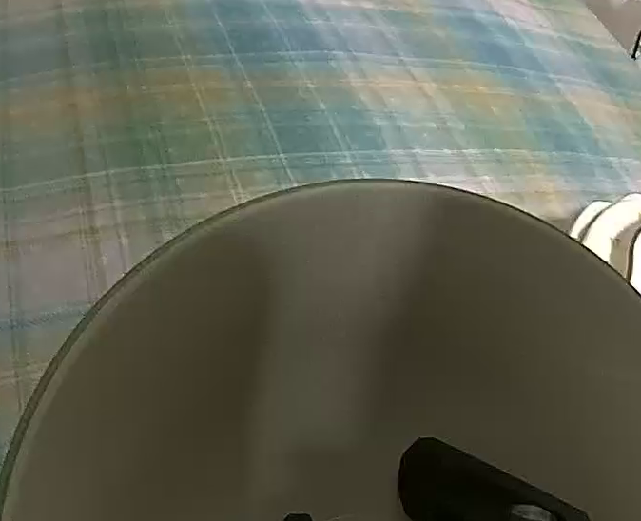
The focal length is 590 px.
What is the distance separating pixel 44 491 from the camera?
0.067 meters

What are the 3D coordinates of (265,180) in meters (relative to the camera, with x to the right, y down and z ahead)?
(-0.021, -0.033, 0.236)

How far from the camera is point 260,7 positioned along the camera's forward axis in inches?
12.33

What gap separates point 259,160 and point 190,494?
0.165 m

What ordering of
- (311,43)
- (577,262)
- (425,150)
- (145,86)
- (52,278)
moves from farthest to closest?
(311,43) > (425,150) > (145,86) > (52,278) > (577,262)

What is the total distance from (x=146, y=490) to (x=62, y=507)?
21 mm

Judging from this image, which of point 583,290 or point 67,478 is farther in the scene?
point 583,290

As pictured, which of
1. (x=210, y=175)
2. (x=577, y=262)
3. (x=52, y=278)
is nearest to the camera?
(x=577, y=262)

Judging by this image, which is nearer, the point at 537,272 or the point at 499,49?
the point at 537,272

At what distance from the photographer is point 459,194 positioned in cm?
10.9

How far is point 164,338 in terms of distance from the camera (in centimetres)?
9.1

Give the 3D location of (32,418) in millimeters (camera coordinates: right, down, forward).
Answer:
(-38, 20, 68)

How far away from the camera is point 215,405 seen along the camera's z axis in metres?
0.104

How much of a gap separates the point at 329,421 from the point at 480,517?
41mm

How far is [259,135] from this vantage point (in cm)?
25.0

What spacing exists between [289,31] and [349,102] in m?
0.061

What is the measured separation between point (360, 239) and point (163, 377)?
0.146ft

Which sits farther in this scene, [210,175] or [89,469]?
[210,175]

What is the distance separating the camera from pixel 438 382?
0.124m

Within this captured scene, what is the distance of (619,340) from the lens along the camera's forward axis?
106mm

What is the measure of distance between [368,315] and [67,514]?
0.069 m

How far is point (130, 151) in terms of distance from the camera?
0.227 m

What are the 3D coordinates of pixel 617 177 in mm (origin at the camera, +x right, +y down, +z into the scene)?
(182, -57, 321)
